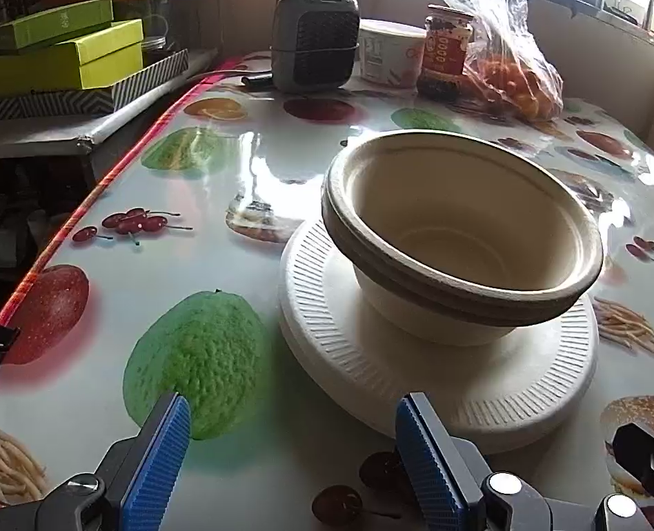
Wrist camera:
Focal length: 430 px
Can the camera see the white tub right now? yes
In this picture, how far from the camera is the spot at pixel column 473, row 345 in centimeters? Round it. Just the number. 19
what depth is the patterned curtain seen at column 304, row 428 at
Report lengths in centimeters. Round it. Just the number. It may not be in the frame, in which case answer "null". null
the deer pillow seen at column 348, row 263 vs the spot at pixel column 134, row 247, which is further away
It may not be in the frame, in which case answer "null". null
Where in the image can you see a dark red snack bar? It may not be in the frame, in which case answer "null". null
